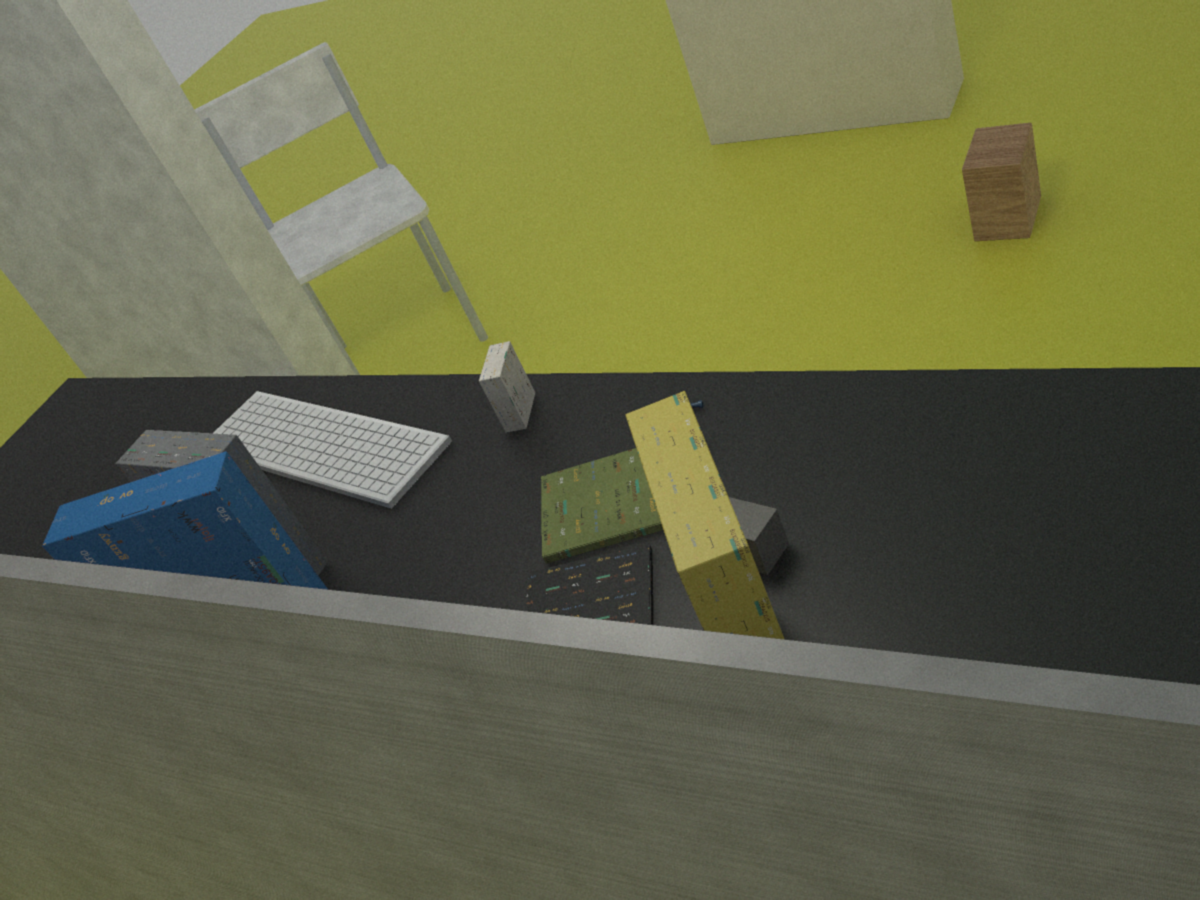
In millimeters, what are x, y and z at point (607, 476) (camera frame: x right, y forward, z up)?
(9, 1436, -32)

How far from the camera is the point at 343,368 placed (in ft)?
9.775

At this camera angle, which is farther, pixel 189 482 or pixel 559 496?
pixel 559 496

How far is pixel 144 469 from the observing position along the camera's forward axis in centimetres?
140.7

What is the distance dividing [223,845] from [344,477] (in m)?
0.560

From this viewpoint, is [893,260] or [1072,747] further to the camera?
[893,260]

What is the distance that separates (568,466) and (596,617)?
0.273 meters

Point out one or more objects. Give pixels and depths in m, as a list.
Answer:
- keyboard [334, 447]: 1.676 m

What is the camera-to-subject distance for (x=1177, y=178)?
9.800 ft

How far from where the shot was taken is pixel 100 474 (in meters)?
1.880

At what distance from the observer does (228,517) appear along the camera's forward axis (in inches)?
47.01

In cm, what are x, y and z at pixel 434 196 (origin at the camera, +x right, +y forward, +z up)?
(-60.9, 440.4, 93.3)

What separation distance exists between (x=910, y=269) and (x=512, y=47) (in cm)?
279.7

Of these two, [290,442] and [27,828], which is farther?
[290,442]

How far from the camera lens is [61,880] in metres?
1.610

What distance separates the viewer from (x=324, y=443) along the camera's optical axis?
169.2cm

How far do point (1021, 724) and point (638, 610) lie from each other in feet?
2.434

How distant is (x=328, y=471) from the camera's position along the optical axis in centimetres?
163.7
